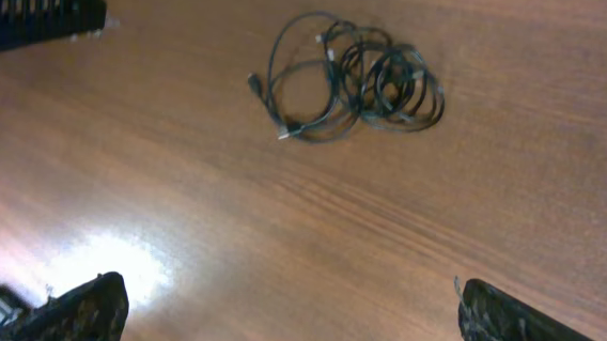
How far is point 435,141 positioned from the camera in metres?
0.378

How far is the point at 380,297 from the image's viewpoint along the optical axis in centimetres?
36.7

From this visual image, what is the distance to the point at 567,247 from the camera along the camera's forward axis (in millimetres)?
323

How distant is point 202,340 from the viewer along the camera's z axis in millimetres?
425

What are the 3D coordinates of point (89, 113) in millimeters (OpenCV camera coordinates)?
(-355, -94, 562)

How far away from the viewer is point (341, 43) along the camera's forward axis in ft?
1.430

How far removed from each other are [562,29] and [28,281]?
797 millimetres

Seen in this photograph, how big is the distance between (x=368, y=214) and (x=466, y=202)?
10.1 centimetres

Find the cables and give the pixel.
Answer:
[390,82]

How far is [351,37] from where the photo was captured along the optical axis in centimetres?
43.3

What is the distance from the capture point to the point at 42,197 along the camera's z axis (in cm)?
56.3

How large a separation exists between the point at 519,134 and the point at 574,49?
101 millimetres

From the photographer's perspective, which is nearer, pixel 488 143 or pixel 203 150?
pixel 488 143

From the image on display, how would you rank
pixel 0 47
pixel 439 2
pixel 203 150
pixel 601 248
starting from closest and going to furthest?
pixel 0 47 → pixel 601 248 → pixel 439 2 → pixel 203 150

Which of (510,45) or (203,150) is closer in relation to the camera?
(510,45)

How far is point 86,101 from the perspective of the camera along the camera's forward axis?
569 mm

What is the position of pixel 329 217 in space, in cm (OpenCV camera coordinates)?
(3.0, 5.4, 40.1)

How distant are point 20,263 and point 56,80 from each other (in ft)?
1.044
